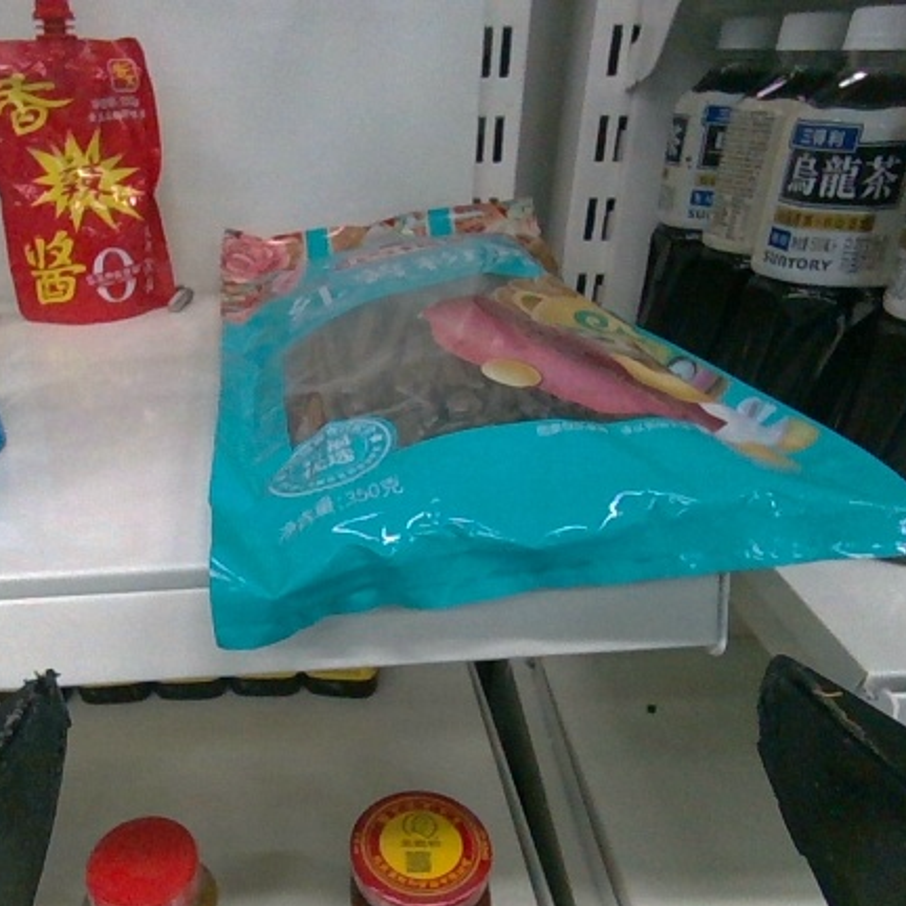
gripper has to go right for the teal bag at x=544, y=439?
Yes

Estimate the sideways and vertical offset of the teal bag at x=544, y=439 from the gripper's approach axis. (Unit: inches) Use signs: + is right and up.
2.2, -1.4

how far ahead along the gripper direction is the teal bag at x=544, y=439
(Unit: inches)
6.1

